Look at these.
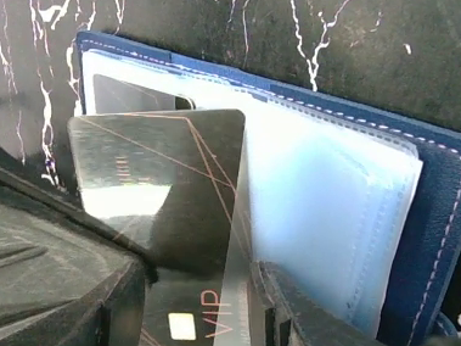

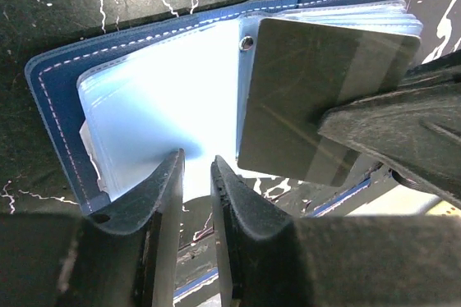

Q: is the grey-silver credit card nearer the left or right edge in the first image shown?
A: left
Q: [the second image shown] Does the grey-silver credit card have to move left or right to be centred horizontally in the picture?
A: left
